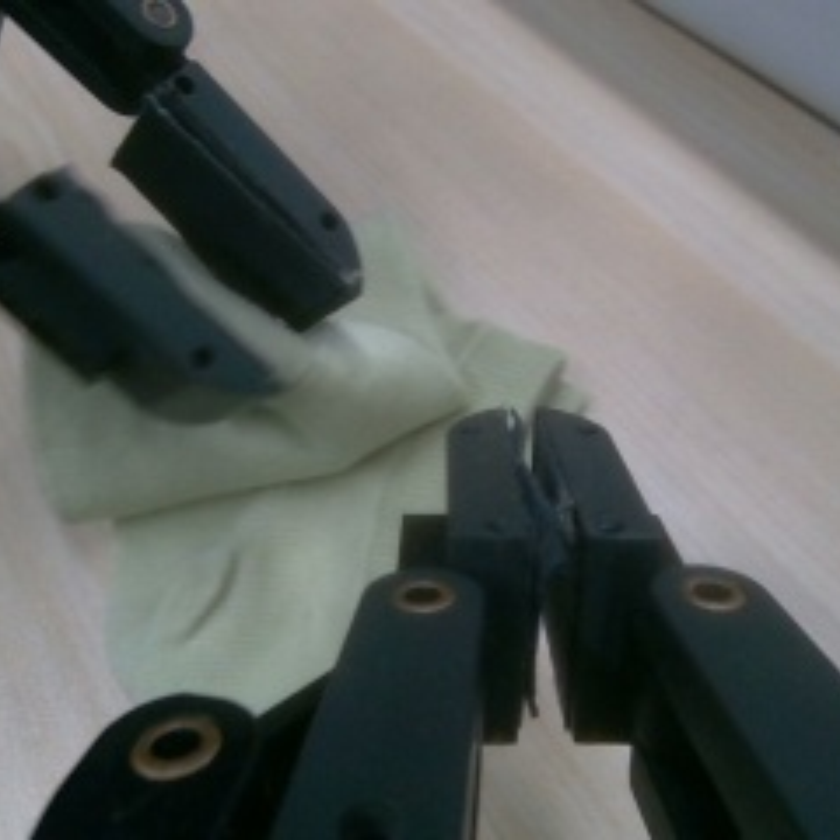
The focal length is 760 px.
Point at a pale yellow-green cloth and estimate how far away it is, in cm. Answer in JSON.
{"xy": [253, 502], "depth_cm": 15.5}
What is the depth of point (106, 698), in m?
0.14
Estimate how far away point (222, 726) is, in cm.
5.6
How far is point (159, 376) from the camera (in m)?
0.11
